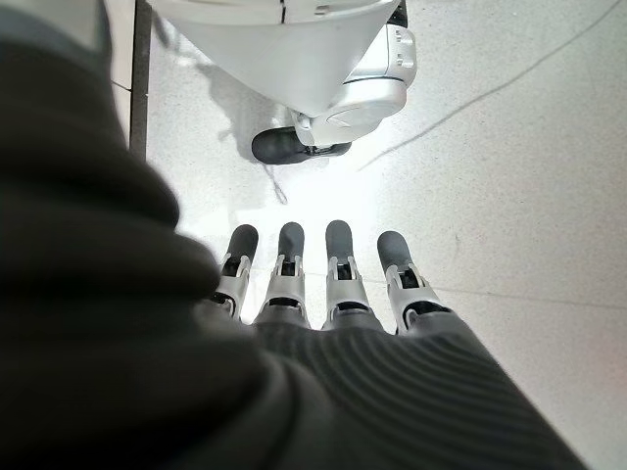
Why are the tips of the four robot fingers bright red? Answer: They aren't red; they're dark grey.
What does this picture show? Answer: A robotic hand with dark-tipped fingers reaches over a pale, speckled floor, with a white, rounded mechanical-looking part near the top.
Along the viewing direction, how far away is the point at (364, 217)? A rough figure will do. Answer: 542 millimetres
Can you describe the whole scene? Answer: The view looks down past a robotic hand with a ridged dark back and four metallic fingers ending in dark tips. Beneath it is a pale, speckled floor with thin lines across it, brightly lit in the middle. A white and black mechanical-looking part is at the top, and a blurry dark ribbed shape fills the left side.
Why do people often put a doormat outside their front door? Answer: It lets people wipe dirt and water off their shoes before coming inside.
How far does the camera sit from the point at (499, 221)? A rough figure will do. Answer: 526 millimetres
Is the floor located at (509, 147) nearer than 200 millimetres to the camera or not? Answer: Nope
